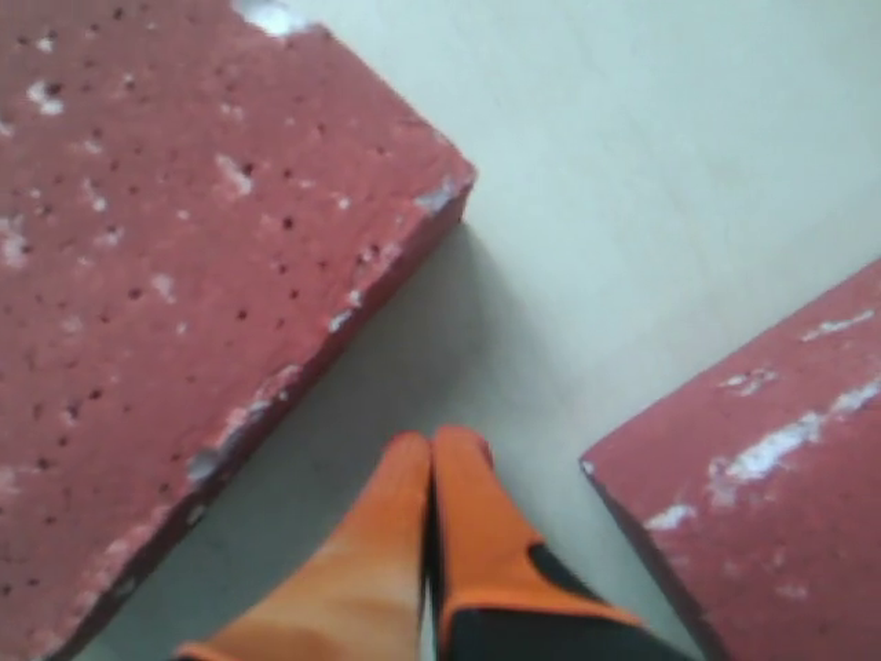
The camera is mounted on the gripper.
**The brick near (222, 193) is on the left or the right of the end effector? Use a full sentence.**
The lateral correction needed for the brick near (222, 193) is to the left.

**Which direction along the image's vertical axis must the gripper shift to point at the brick near (222, 193)? Use a full sentence.**
In the wrist camera image, pointing straight at the brick near (222, 193) requires the gripper to move up.

